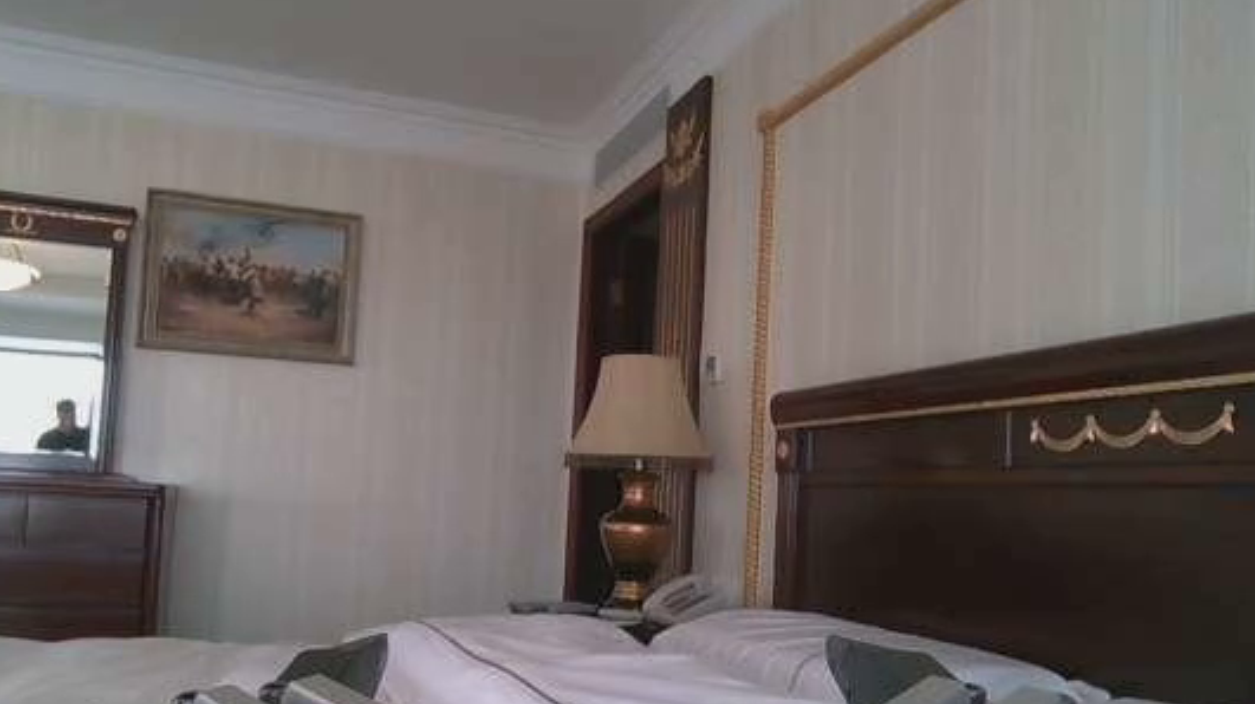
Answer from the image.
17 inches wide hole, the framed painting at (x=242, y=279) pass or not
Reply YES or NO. NO
